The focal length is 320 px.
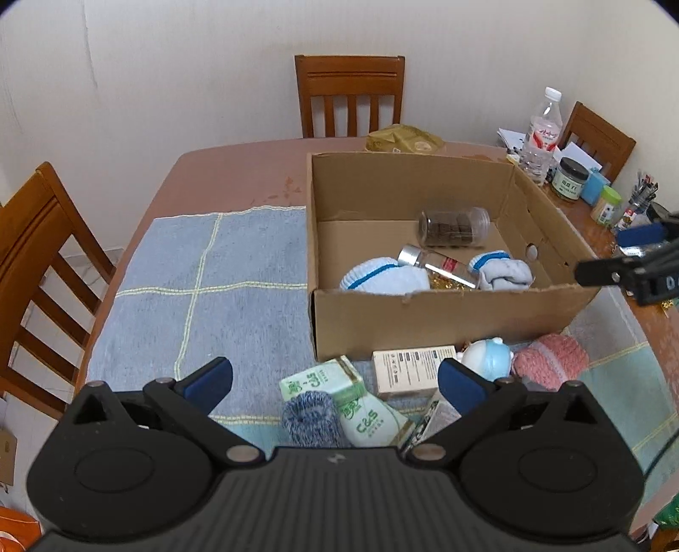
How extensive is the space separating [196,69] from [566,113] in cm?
156.6

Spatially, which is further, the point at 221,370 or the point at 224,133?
the point at 224,133

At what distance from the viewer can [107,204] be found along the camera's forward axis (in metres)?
1.159

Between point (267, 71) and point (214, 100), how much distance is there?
216 millimetres

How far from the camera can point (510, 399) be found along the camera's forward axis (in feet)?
0.257

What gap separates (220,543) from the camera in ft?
0.112

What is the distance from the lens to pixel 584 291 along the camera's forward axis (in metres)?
0.226

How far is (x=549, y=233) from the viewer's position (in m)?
0.312

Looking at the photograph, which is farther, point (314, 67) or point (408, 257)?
point (314, 67)

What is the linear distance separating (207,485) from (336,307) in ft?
0.569

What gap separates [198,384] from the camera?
10.6cm

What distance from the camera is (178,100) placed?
0.898 m

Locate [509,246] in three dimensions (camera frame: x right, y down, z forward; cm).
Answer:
(24.4, -5.8, 39.8)

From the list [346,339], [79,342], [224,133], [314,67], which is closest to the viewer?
[346,339]

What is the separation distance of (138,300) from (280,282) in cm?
17.6

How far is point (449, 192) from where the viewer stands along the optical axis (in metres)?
0.389

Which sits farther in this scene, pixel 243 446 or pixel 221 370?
pixel 221 370

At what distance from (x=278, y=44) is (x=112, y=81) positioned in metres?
0.641

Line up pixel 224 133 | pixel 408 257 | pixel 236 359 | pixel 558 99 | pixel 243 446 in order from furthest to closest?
pixel 224 133 > pixel 558 99 > pixel 408 257 > pixel 236 359 > pixel 243 446

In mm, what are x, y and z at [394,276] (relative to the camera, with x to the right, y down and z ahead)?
(55, -10, 297)

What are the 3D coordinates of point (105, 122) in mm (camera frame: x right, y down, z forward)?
(-916, -652, 875)

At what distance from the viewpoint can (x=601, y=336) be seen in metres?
0.300

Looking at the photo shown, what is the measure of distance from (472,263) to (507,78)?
1114 millimetres
